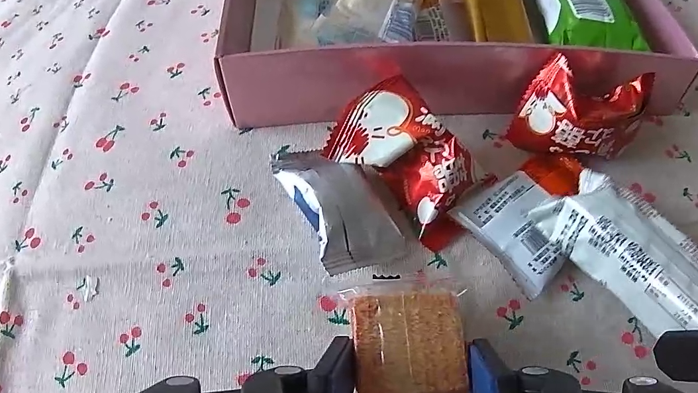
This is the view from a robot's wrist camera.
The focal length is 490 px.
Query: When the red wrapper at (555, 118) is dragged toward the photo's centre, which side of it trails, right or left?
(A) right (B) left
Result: (A) right
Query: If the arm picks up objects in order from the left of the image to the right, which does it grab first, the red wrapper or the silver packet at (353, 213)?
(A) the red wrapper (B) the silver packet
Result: (B) the silver packet
